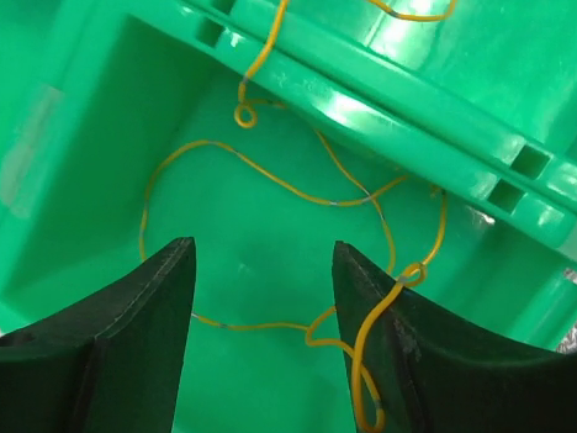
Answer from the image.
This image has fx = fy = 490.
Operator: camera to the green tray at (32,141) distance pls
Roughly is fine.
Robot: The green tray at (32,141) sits about 6 in away.
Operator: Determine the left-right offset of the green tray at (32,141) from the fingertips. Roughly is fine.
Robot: 3 in left to line up with the green tray at (32,141).
